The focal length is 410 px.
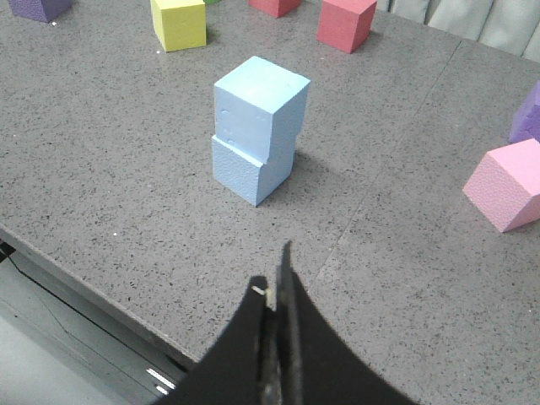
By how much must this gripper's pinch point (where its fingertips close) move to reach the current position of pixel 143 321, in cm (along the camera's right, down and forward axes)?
(-10.2, 7.0, 21.7)

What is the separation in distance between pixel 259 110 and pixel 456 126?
30.7 centimetres

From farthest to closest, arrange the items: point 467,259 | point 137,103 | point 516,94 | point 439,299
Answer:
point 516,94
point 137,103
point 467,259
point 439,299

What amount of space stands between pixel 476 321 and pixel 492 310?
0.065 feet

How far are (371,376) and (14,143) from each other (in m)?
0.485

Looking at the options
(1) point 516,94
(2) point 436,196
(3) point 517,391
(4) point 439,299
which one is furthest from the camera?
(1) point 516,94

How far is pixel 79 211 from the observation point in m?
0.398

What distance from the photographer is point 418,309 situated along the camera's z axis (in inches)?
14.15

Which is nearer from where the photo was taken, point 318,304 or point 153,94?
point 318,304

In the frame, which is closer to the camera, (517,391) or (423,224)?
(517,391)

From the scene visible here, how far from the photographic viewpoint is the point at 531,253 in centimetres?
40.7

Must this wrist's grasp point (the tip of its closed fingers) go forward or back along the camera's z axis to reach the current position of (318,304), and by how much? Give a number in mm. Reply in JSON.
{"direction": "forward", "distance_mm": 239}

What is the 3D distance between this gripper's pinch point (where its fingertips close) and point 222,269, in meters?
0.260

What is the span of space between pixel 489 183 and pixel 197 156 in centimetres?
30.2

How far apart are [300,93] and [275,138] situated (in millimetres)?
44

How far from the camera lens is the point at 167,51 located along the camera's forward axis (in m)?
0.582

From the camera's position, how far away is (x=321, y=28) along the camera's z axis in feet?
2.017

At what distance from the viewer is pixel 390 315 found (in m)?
0.353

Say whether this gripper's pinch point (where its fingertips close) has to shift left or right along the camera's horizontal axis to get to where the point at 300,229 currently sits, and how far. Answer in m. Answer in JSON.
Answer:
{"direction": "right", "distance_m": 0.029}

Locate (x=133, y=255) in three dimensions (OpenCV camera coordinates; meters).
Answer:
(-0.119, 0.056, 0.372)

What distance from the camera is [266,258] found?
1.248 ft

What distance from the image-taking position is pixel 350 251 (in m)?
0.392

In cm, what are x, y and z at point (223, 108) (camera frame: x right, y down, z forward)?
(-3.8, -7.3, 36.1)

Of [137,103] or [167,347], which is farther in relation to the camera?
[137,103]

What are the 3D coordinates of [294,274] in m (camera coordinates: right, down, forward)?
(0.007, 0.022, 0.112)

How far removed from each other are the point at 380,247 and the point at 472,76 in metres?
0.351

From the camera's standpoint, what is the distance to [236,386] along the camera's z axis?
6.6 centimetres
